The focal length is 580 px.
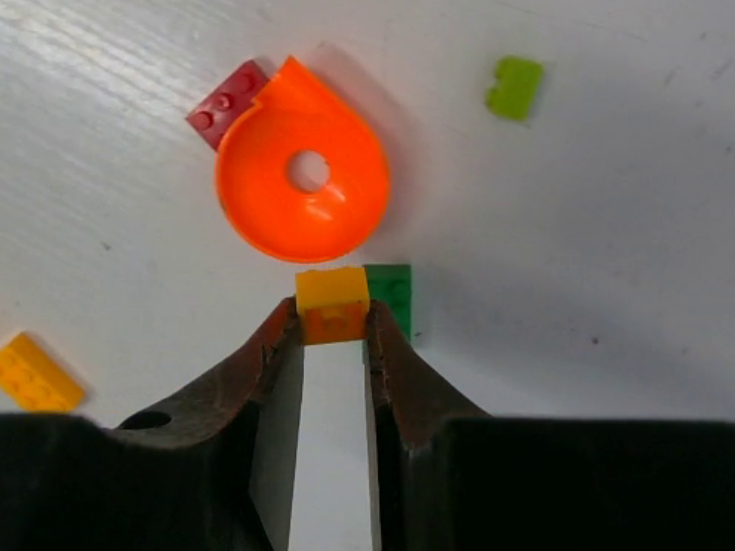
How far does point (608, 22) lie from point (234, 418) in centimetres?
14.1

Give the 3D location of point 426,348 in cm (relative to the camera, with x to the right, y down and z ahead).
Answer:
(2.0, 2.5, 19.9)

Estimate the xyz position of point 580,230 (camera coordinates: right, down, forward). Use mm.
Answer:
(65, -14, 178)

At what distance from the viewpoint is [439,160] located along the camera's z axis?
0.171 metres

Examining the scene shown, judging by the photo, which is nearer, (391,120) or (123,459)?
(123,459)

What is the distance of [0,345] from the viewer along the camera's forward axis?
206mm

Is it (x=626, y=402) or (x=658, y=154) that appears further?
(x=626, y=402)

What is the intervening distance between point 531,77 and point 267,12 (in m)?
0.074

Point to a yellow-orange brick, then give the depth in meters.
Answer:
(332,301), 0.143 meters

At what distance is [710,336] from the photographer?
0.193 m

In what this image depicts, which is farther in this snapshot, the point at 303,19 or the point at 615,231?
the point at 615,231

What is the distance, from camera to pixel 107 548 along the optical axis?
30mm

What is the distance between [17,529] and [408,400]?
60mm

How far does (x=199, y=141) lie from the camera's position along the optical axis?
17.1 centimetres

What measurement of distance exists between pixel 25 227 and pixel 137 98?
60mm

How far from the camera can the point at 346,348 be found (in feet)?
0.353

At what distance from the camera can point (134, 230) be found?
0.184 meters

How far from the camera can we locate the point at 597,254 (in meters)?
0.182

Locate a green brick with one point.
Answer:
(393,298)
